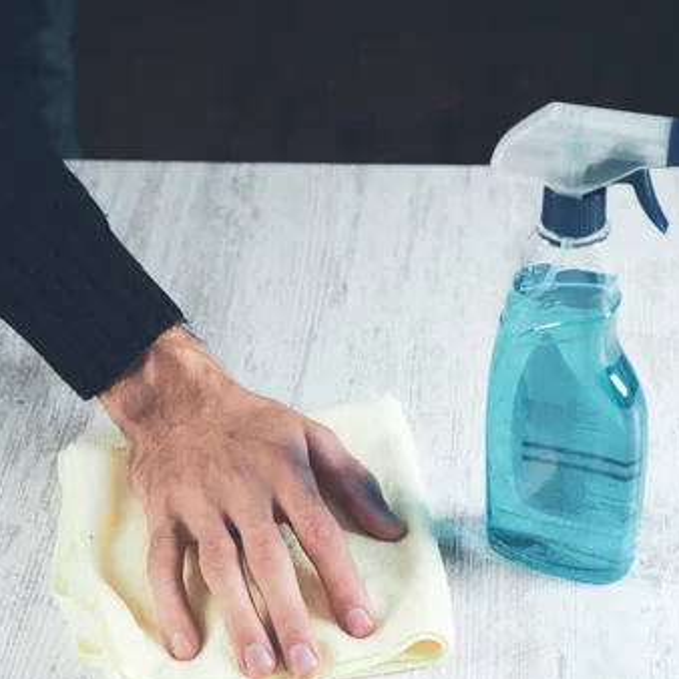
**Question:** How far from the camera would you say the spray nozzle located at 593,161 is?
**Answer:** about 1.14 m

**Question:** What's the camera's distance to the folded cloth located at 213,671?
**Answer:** about 1.21 m

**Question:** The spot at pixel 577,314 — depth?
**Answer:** about 1.21 m

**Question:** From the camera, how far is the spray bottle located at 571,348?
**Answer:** about 1.21 m

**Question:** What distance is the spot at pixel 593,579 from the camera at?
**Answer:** about 1.28 m

